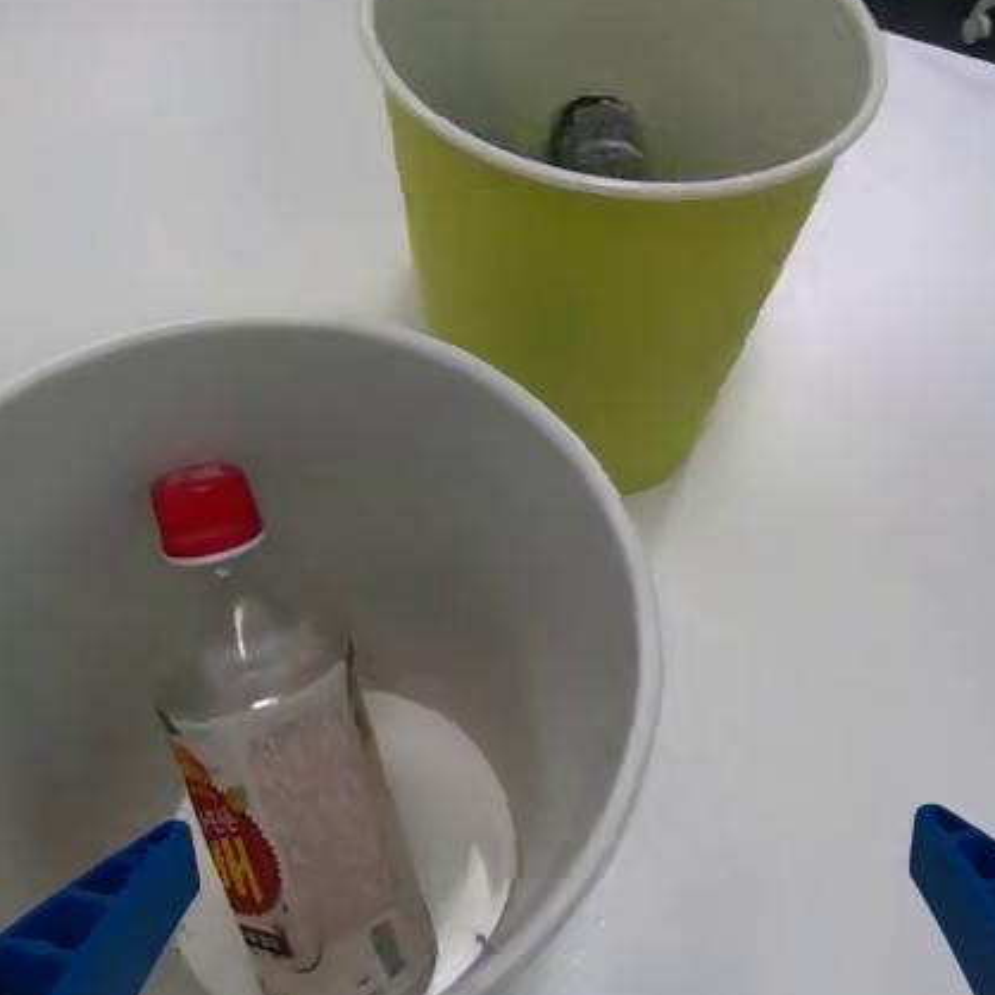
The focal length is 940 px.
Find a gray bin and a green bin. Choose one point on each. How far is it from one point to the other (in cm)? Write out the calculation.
Gray bin: pixel (536, 501), depth ≈ 27.3 cm
Green bin: pixel (601, 291), depth ≈ 36.4 cm
Offset in the image plane ≈ 9.2 cm
Depth offset = 36.4 − 27.3 = 9.1 cm
Total distance = √(offset in the image plane² + depth offset²) = √(9.2² + 9.1²) = 12.9 cm
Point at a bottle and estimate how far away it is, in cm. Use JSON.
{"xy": [284, 786], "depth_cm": 28.0}
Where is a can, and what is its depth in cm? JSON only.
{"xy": [601, 132], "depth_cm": 45.9}
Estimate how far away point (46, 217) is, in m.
0.583
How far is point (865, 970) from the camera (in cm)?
41.4
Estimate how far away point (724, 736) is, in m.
0.463
